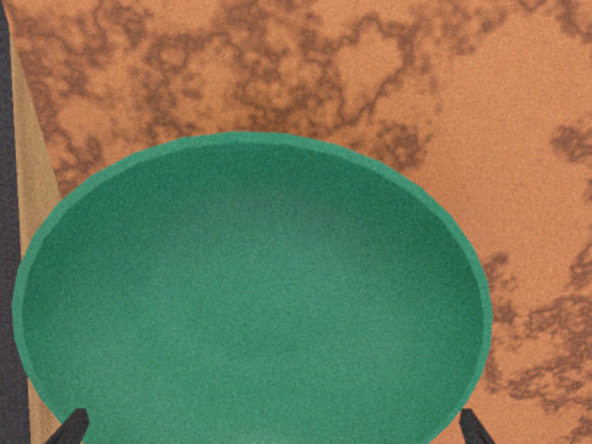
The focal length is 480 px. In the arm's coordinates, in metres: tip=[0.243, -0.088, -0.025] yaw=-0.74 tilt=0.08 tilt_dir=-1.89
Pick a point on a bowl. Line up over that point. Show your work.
Bowl: at (252, 299)
Spot straight below the gripper: (280, 278)
Gap right in the image ≈ -0.011 m
Gap up in the image ≈ -0.010 m
Image right, in the arm's axes = (cos(yaw), sin(yaw)) = (cos(-0.74), sin(-0.74)) = (0.738, -0.674)
Image up, in the arm's axes = (-sin(yaw), cos(yaw)) = (0.674, 0.738)
Move = gap right × image right + gap up × image up = -0.011 × (0.738, -0.674) + (-0.010) × (0.674, 0.738) = (-0.015, 0.000) m
New position = tip + move = (0.243, -0.088) + (-0.015, 0.000) = (0.228, -0.088) m
Length of the move = √((-0.015)² + 0.000²) = 0.015 m
Already lined up (within 0.02 m)? 0.015 < 0.02, so yes
